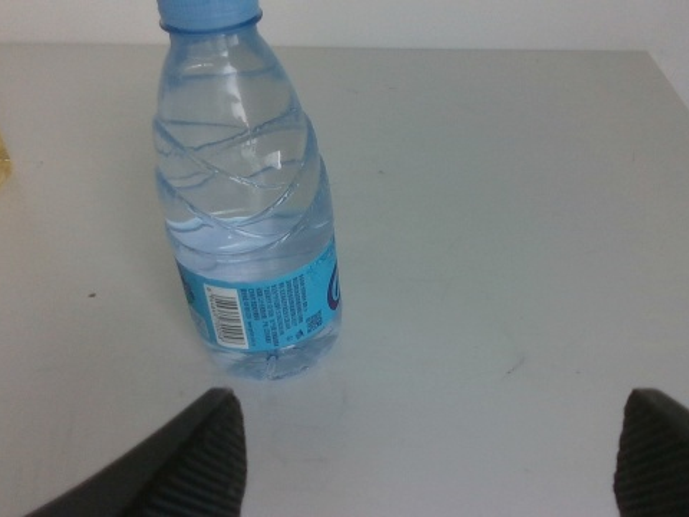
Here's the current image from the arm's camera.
Gripper-to-bottle at (x=243, y=173) alignment offset, please. Report lengths in centimeters. No need to be exact. Digits only. Use signs: + is right and up.

-6, 2

Report the depth value at the bottle at (x=243, y=173). Report lengths in centimeters. No need to be exact. Digits only.

22

